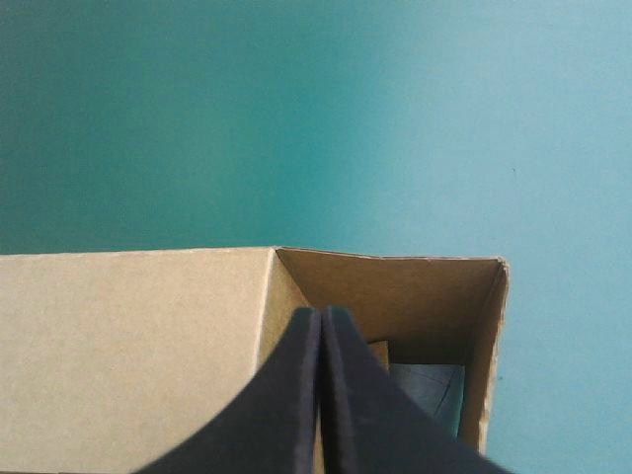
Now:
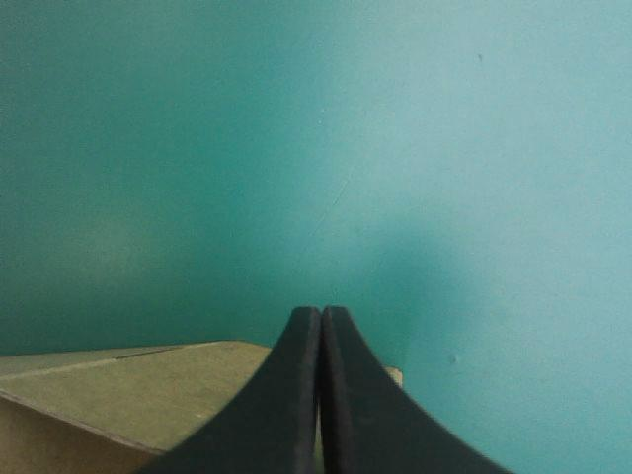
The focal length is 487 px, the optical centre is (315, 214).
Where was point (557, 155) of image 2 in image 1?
[566, 235]
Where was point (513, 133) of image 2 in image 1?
[535, 219]
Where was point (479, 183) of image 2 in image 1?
[513, 250]
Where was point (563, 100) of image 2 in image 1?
[567, 201]
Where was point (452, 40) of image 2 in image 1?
[491, 160]
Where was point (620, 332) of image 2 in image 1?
[623, 360]
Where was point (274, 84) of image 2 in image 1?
[368, 178]
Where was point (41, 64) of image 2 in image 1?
[206, 156]
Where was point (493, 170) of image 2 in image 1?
[522, 242]
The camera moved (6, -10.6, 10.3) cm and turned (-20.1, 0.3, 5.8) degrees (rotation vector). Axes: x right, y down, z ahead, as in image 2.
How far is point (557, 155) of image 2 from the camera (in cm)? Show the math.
Match in image 1: (566, 235)
Lens distortion: small
Without the rotation = (566, 235) rotated by (20.1, -0.3, -5.8) degrees = (569, 32)
Disparity in y = 32 - 155 = -123 px
Pixels from centre = 32 - 214 = -182 px
Depth = (focal length * move down - pixels from centre * move ahead) / disparity = (487 * (-10.6) - (-182) * 10.3) / (-123) = (-5162.2 - (-1874.6)) / (-123) = -3287.6 / (-123) = 26.7 cm
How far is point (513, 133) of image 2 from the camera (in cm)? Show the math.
Match in image 1: (535, 219)
Lens distortion: small
Without the rotation = (535, 219) rotated by (20.1, -0.3, -5.8) degrees = (537, 17)
Disparity in y = 17 - 133 = -116 px
Pixels from centre = 17 - 214 = -197 px
Depth = (focal length * move down - pixels from centre * move ahead) / disparity = (487 * (-10.6) - (-197) * 10.3) / (-116) = (-5162.2 - (-2029.1)) / (-116) = -3133.1 / (-116) = 27.0 cm
